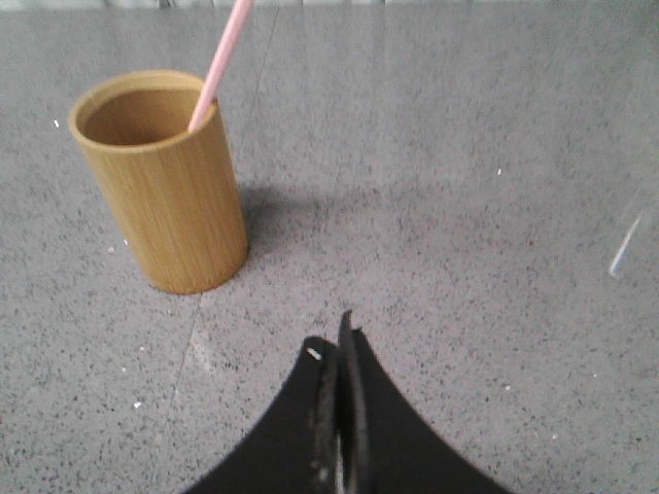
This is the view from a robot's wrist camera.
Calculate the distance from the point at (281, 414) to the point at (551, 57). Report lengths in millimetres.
roughly 581 millimetres
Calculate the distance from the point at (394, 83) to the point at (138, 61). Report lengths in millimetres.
roughly 296 millimetres
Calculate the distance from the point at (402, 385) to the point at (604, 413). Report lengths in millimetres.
roughly 115 millimetres
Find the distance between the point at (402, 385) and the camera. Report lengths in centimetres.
Its depth is about 31 centimetres.
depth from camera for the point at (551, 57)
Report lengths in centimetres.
It's about 56 centimetres away.
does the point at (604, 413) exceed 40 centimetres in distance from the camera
nope
